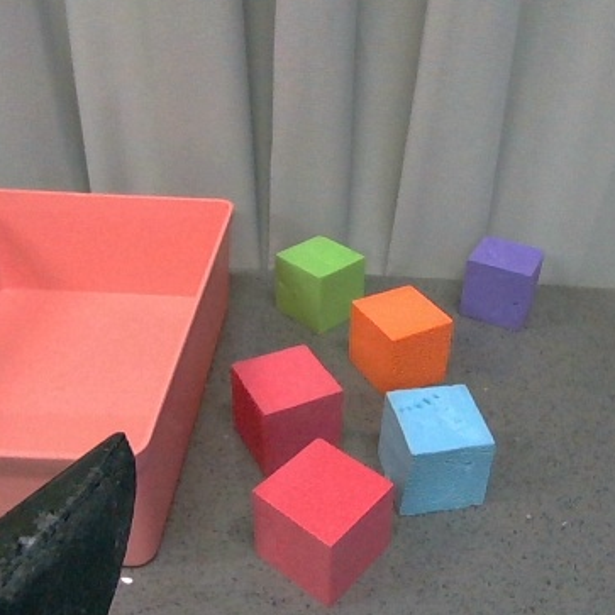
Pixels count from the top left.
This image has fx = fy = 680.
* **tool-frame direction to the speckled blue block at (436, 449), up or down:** Down.
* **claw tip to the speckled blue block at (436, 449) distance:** 33 cm.
